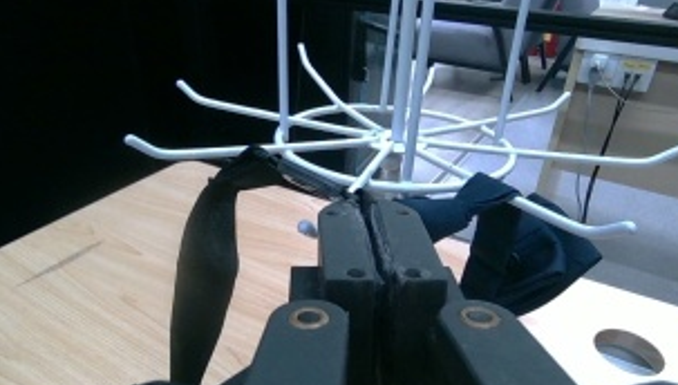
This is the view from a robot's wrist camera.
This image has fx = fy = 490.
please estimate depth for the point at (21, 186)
115.1 centimeters

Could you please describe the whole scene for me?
A gripper is held near a wire rack whose curved arms spread outwards above a wood-look tabletop. Dark fabric items are by the rack on both sides of the gripper. In the background there are chairs and a power outlet with cables plugged in.

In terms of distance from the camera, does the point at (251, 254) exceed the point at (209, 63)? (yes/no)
no

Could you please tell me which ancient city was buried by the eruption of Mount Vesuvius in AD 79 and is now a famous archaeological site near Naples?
Pompeii

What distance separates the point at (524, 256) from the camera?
17.9 centimeters

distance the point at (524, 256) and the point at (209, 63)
139.3 centimeters

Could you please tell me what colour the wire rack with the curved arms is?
White

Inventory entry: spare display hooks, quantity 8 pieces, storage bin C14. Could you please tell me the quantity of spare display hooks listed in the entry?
8 pieces

